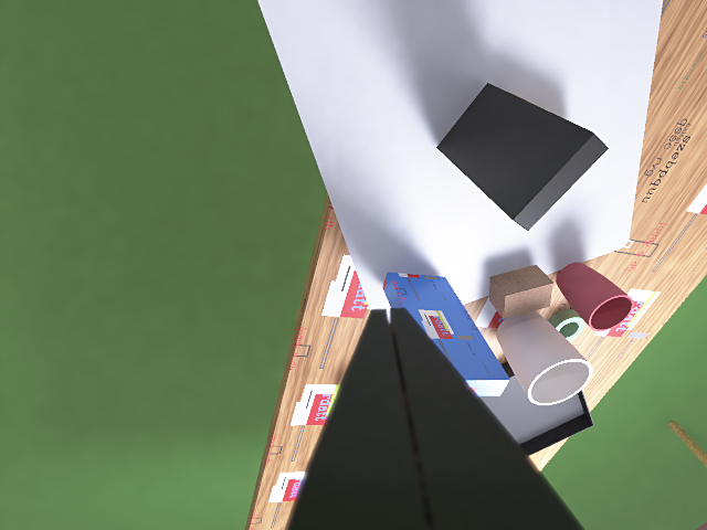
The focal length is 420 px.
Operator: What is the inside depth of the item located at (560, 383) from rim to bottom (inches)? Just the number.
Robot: 4.0
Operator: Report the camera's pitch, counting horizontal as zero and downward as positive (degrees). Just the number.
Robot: 54
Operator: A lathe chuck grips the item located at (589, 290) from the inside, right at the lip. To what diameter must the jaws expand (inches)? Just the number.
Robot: 2.1
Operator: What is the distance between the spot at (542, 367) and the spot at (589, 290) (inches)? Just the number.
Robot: 4.4
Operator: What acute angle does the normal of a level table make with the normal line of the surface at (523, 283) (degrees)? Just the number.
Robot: 90
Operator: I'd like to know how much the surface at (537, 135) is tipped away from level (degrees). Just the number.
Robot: 90
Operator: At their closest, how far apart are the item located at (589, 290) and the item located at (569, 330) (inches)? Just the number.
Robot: 1.6
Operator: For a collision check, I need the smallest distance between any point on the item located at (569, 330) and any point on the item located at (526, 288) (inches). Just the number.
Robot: 3.0
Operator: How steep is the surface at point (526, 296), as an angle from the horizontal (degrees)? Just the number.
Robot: 1
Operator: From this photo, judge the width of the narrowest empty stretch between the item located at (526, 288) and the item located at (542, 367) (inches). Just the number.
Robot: 1.4
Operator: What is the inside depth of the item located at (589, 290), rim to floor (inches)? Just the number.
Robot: 3.1
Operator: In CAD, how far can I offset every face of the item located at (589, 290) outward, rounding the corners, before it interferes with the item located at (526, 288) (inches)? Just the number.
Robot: 1.1
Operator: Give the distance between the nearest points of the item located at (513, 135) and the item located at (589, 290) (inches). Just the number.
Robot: 9.8
